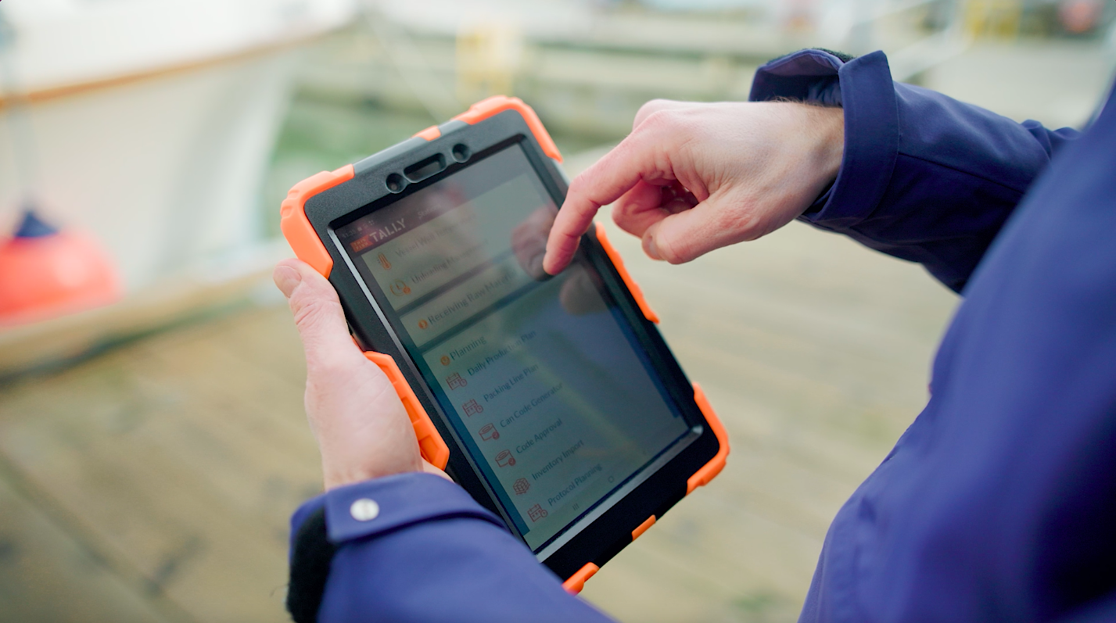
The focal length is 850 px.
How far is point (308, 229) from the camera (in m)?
0.39
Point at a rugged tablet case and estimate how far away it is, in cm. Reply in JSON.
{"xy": [410, 387], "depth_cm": 38.4}
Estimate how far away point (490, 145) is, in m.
0.45
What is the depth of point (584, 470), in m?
0.42
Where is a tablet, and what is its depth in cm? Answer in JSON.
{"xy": [509, 337], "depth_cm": 42.1}
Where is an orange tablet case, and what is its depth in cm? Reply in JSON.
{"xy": [391, 366], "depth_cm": 37.6}
